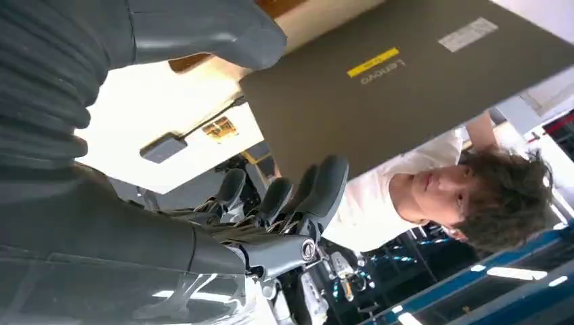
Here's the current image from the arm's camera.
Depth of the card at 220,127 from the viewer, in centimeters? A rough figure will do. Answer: 57 cm
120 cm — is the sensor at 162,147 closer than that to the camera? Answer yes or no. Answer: yes
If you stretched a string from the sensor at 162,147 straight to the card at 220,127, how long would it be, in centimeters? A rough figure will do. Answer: 11 cm
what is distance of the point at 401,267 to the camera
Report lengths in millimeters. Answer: 5423 mm
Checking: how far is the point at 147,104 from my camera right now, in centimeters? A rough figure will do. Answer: 43 cm
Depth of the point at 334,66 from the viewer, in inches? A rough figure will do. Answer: 17 in
